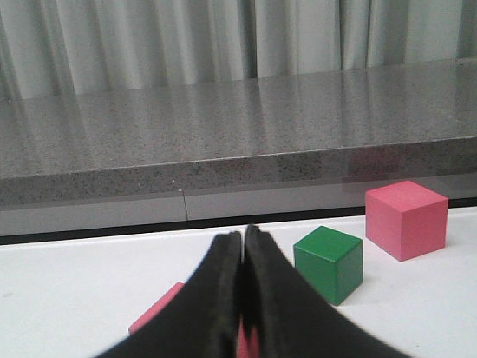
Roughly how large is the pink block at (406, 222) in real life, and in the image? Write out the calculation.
True size ≈ 9.1 cm
Edge pixels: (406, 181), (406, 259)
Size in the image = 259 − 181 = 78 px
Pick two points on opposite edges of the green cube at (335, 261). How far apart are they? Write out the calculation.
True size ≈ 6.7 cm
Edge pixels: (309, 234), (358, 284)
Size in the image = √((358 − 309)² + (284 − 234)²) = 70 px
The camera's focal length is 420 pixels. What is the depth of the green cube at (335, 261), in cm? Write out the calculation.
Distance from the camera = focal length × true size / size in the image = 420 × 6.7 / 70 = 40.2 cm
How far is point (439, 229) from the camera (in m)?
0.460
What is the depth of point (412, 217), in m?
0.441
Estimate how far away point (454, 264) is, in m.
0.443
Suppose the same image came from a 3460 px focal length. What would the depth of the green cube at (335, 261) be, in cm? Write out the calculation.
Distance from the camera = focal length × true size / size in the image = 3460 × 6.7 / 70 = 331.2 cm
